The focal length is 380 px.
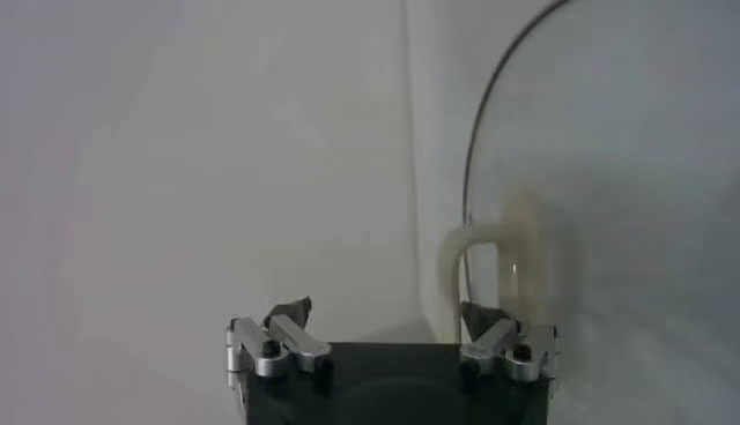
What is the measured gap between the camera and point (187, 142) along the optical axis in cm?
49.4

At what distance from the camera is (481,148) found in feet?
0.904

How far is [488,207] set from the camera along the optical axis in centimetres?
27.9

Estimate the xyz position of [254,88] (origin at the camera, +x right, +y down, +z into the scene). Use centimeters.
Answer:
(-14.9, -16.0, 48.3)

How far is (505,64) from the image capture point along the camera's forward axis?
228 millimetres

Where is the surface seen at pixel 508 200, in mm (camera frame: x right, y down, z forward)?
(87, -9, 244)

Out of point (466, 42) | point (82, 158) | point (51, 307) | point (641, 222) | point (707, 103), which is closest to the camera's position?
point (707, 103)

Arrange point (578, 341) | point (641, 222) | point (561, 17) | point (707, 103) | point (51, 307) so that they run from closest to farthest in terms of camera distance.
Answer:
point (707, 103)
point (641, 222)
point (561, 17)
point (578, 341)
point (51, 307)

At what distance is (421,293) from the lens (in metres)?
0.555

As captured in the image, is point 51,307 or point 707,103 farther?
point 51,307

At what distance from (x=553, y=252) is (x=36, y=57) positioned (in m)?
0.590

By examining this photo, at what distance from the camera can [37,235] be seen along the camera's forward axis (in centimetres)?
50.6

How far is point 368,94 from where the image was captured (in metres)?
0.494

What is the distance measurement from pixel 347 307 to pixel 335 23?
1.293ft

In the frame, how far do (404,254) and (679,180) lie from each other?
443mm

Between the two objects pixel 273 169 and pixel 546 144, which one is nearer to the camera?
pixel 546 144

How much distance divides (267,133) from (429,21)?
24.8cm

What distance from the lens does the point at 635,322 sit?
15.5cm

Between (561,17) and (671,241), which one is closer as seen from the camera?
(671,241)

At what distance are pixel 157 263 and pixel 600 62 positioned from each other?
566mm

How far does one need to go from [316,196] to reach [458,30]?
298mm

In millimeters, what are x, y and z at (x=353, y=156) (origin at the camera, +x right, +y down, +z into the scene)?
(-25, -78, 516)

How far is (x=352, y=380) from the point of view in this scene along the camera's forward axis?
0.477ft
